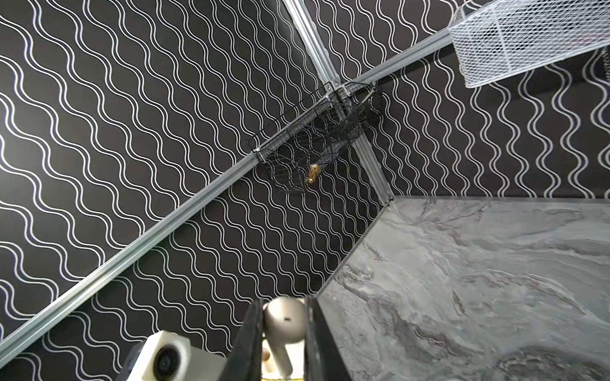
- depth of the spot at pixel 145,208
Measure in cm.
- Approximately 46.9 centimeters.
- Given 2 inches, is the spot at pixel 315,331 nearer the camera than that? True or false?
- false
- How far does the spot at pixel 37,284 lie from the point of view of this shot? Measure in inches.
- Approximately 14.7 inches.
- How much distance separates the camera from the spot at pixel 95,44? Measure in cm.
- It's roughly 41.1 centimeters from the lens.
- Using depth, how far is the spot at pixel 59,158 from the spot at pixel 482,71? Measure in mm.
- I get 748 millimeters.
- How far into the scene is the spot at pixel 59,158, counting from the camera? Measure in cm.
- Around 38.6 centimeters.
